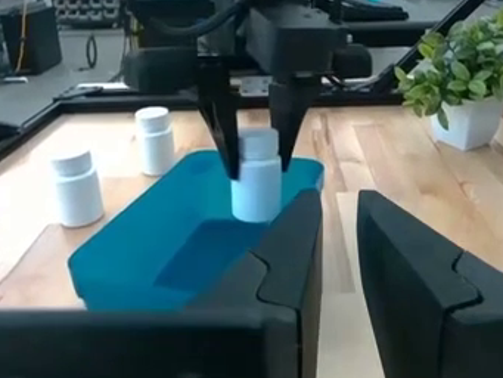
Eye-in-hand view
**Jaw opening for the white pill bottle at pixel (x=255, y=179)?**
1.3 in.

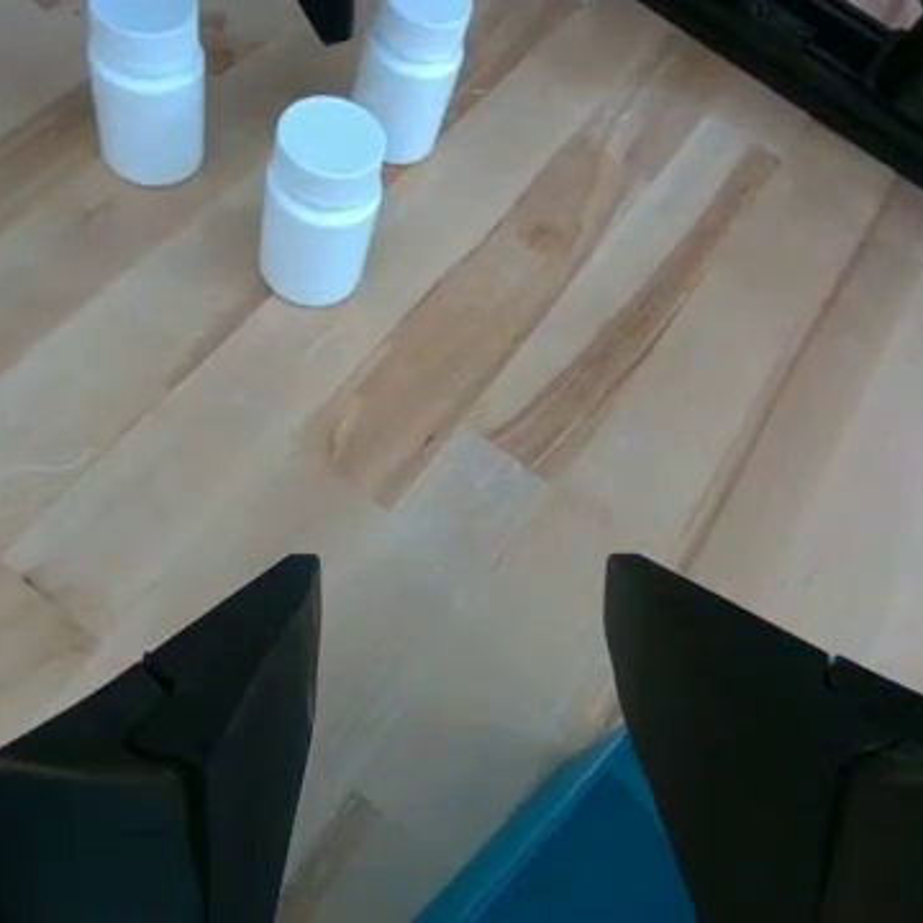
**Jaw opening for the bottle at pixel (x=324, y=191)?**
1.5 in.

